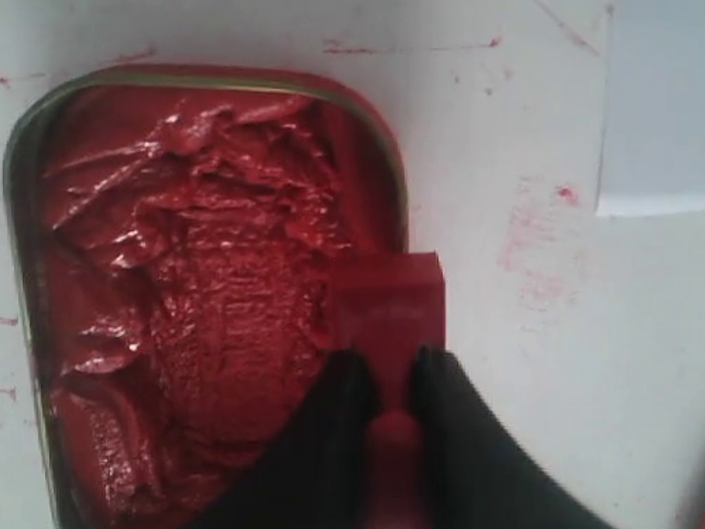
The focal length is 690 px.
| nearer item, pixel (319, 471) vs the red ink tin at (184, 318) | Pixel (319, 471). |
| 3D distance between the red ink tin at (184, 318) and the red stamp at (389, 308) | 72 mm. |
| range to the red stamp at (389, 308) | 115 mm. |
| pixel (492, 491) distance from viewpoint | 76 mm. |
